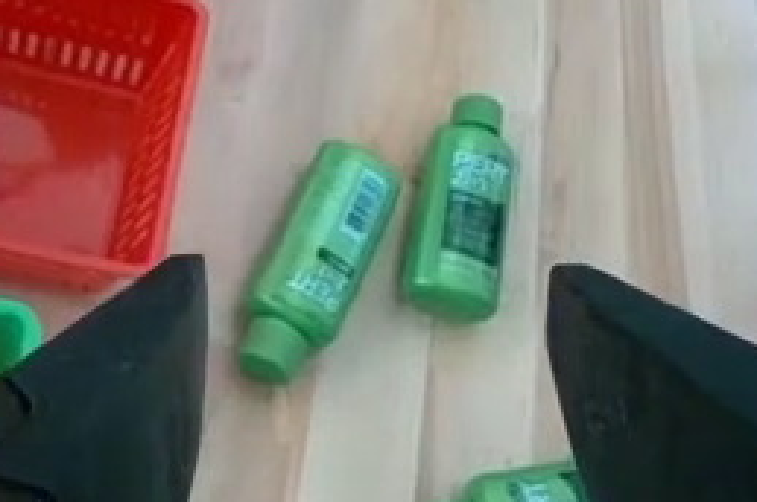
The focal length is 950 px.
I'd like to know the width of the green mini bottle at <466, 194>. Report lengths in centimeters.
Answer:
3.7
